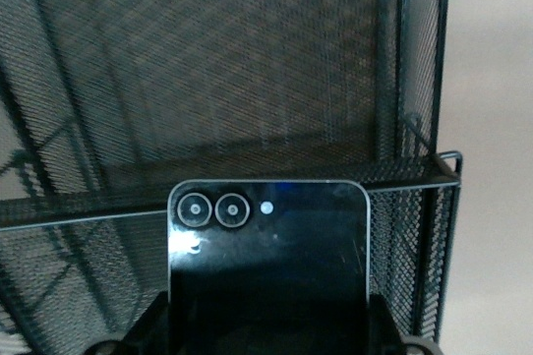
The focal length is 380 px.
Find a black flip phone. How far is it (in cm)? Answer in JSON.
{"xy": [268, 287], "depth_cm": 14.6}
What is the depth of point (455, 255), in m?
0.390
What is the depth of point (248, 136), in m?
0.313
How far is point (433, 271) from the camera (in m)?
0.214
